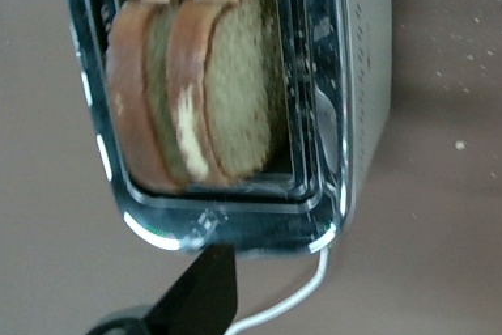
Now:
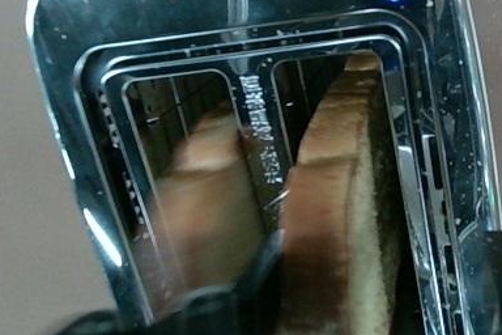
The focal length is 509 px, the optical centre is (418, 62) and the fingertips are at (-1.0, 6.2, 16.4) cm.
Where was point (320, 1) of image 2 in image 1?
out of view
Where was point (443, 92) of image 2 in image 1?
out of view
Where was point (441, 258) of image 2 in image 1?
[304, 93]
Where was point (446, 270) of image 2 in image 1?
[307, 104]
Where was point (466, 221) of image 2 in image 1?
[320, 66]
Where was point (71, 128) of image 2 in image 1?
out of view
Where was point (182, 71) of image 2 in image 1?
out of view
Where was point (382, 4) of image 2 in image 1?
out of view
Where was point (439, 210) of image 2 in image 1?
[303, 55]
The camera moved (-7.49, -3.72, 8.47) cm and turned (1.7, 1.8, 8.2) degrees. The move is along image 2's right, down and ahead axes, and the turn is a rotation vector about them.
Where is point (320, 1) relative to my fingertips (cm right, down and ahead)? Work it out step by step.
Match in image 1: out of view, so can't triangulate
Depth ≈ 15.7 cm
Right of the camera = (x - centre x) · depth / focal length = (320 - 418) · 15.7 / 509 = -3.0 cm
Down from the camera = (y - centre y) · depth / focal length = (1 - 62) · 15.7 / 509 = -1.9 cm
Offset = (right, down, depth) - fingertips = (-3.0, -1.9, 15.7) - (-1.0, 6.2, 16.4) = (-2.0, -8.1, -0.7) cm
Would the fingertips close on that exact spot? no
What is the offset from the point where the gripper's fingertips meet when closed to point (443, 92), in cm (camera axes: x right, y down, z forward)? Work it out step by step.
Match in image 1: out of view, so can't triangulate
Depth ≈ 16.7 cm
Right of the camera = (x - centre x) · depth / focal length = (443 - 418) · 16.7 / 509 = 0.8 cm
Down from the camera = (y - centre y) · depth / focal length = (92 - 62) · 16.7 / 509 = 1.0 cm
Offset = (right, down, depth) - fingertips = (0.8, 1.0, 16.7) - (-1.0, 6.2, 16.4) = (1.8, -5.2, 0.3) cm
Would the fingertips close on that exact spot? no
